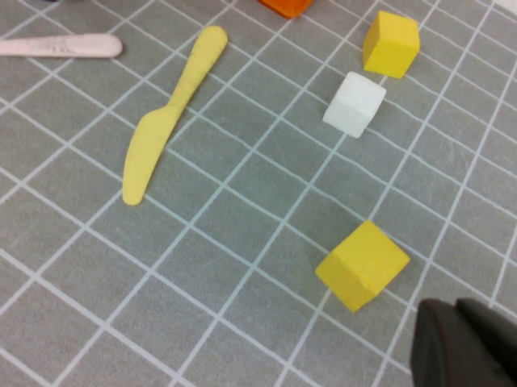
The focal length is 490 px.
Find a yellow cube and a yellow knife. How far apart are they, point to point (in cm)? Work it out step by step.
Yellow cube: pixel (362, 265), depth ≈ 27.9 cm
Yellow knife: pixel (173, 112), depth ≈ 34.5 cm
Gap in the image plane ≈ 15.5 cm
Depth gap = 34.5 - 27.9 = 6.6 cm
Distance = √(gap in the image plane² + depth gap²) = √(15.5² + 6.6²) = 16.8 cm
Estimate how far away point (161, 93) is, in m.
0.356
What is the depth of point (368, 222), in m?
0.296
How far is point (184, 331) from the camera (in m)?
0.274
